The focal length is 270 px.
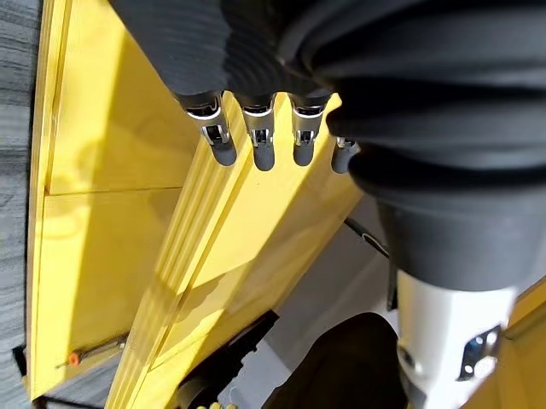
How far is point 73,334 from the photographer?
2.539 ft

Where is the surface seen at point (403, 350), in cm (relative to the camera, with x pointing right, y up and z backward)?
(3.8, -4.1, -8.4)

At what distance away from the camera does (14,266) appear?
703 mm

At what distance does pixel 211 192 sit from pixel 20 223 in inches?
28.38

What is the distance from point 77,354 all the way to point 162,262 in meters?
0.814

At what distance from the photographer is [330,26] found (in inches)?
2.07

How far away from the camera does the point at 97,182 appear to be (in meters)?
0.542

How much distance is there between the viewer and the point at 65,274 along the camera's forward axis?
2.048 feet

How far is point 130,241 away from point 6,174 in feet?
0.940

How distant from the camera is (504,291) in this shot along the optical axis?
0.061 metres

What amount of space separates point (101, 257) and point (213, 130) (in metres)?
0.702

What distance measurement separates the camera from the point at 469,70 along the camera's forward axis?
4.3cm

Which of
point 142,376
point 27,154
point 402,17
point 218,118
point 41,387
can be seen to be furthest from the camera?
point 41,387

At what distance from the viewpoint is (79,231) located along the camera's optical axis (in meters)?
0.582

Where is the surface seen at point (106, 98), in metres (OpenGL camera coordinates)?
(-0.293, 0.201, -0.453)

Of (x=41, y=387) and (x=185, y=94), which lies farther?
(x=41, y=387)

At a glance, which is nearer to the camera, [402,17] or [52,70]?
[402,17]

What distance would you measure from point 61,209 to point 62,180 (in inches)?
2.65

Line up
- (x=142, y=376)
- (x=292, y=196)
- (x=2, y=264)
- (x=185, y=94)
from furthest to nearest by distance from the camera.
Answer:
1. (x=2, y=264)
2. (x=142, y=376)
3. (x=292, y=196)
4. (x=185, y=94)

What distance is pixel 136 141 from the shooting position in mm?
551

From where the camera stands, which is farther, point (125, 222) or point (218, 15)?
point (125, 222)

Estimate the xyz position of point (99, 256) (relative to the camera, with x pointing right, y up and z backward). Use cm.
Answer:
(-44.9, -9.6, -66.8)

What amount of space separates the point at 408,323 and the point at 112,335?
3.643ft
